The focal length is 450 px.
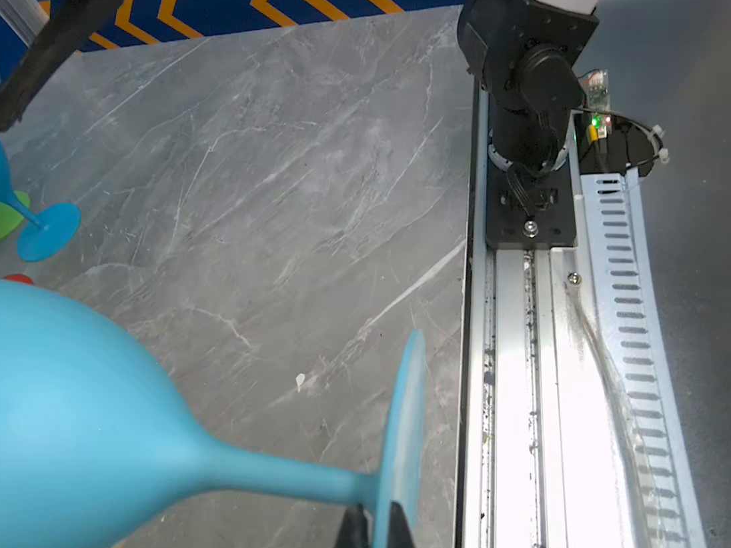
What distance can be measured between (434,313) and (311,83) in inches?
12.96

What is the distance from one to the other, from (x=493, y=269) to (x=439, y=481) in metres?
0.159

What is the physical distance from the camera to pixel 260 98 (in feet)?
1.798

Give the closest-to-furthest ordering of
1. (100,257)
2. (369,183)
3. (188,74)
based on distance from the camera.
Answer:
(369,183) < (100,257) < (188,74)

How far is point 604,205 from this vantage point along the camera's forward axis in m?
0.370

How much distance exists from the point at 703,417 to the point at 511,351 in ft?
0.396

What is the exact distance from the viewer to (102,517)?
0.300 feet

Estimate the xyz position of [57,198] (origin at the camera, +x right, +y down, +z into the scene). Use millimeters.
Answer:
(-362, -83, 536)

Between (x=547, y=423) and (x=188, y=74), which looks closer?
(x=547, y=423)

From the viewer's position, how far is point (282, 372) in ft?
1.169

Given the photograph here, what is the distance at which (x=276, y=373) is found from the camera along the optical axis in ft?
1.173

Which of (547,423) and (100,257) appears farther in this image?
(100,257)

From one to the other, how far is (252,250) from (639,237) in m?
0.332

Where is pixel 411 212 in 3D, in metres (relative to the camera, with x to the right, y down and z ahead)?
(0.041, -0.053, 0.409)

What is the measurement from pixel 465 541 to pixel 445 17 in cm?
53.0

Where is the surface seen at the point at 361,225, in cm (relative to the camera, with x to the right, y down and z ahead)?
(-0.4, -4.2, 41.5)

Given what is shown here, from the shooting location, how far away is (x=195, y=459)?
0.097m

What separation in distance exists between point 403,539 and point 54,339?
82 millimetres

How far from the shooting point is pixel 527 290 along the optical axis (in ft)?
1.148

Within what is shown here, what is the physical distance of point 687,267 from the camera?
0.327m

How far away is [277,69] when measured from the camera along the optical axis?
57.2 cm

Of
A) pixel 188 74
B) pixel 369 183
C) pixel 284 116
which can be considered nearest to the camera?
pixel 369 183

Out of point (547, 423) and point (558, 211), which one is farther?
point (558, 211)
